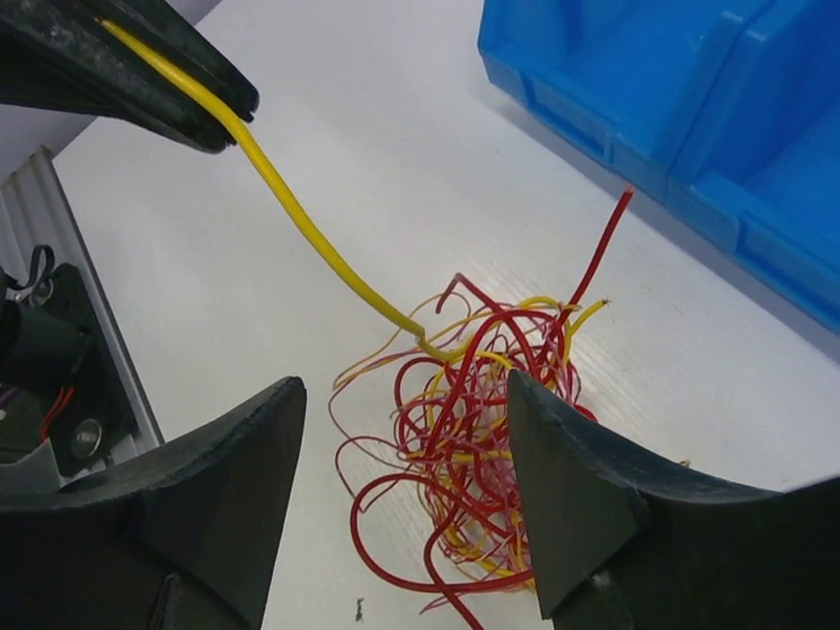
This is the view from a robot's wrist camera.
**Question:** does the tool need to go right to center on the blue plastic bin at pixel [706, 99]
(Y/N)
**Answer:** Y

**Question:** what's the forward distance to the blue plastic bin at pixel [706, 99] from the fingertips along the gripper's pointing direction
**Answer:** 13.6 cm

